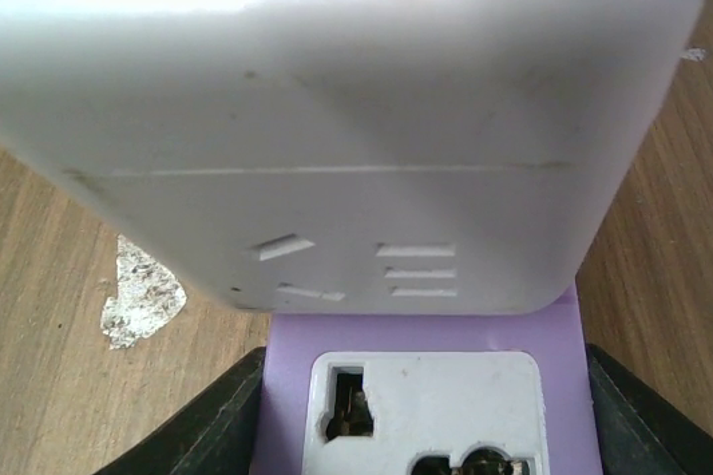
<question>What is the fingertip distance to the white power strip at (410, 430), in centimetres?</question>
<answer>2.3 centimetres</answer>
